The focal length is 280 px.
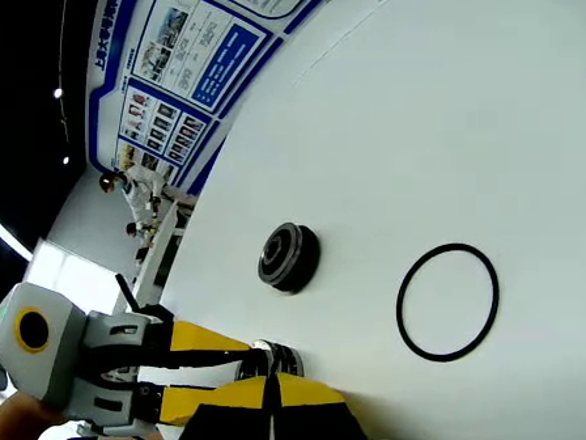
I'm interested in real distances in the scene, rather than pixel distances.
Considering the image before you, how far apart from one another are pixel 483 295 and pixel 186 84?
285.9cm

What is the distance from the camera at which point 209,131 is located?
2.873 metres

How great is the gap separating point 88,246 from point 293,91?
4.138 meters

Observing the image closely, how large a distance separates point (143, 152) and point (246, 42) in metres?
2.120

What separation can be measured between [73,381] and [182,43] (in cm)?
261.3

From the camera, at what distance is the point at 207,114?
104.91 inches

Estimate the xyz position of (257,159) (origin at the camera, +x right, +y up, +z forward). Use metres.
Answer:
(-0.053, 0.092, 0.408)

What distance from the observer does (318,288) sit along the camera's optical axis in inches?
5.91

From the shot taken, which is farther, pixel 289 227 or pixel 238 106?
pixel 238 106

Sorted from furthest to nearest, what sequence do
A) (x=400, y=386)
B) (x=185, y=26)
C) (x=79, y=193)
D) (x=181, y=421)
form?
1. (x=79, y=193)
2. (x=185, y=26)
3. (x=181, y=421)
4. (x=400, y=386)

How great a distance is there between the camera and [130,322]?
14.9 centimetres

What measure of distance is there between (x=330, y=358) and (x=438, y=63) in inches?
7.52

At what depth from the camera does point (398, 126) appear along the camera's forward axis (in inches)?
6.19

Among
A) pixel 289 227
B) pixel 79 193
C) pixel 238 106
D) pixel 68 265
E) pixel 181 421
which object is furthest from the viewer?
pixel 79 193

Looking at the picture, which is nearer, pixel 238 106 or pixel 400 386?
pixel 400 386

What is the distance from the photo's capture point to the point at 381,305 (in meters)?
0.110

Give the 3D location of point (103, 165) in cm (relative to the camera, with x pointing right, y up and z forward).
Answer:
(-287.7, 91.3, 348.4)

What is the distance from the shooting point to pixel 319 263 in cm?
16.1

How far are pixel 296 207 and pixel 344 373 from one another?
5.56 inches

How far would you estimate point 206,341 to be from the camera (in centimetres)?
13.5

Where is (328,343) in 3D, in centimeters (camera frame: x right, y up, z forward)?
(1.8, -5.9, 12.3)

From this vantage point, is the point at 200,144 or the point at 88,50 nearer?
the point at 88,50

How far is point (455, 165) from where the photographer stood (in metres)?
0.108
